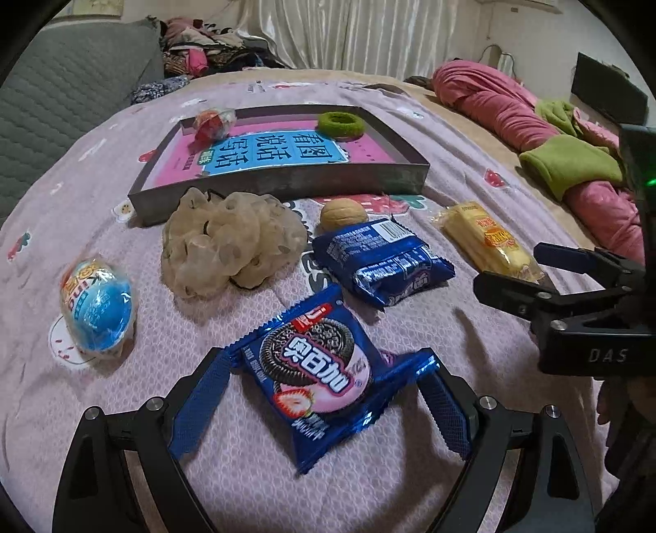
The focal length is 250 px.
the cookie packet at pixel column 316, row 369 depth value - 0.098 metres
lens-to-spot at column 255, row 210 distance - 0.134 metres
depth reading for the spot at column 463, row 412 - 0.066 metres
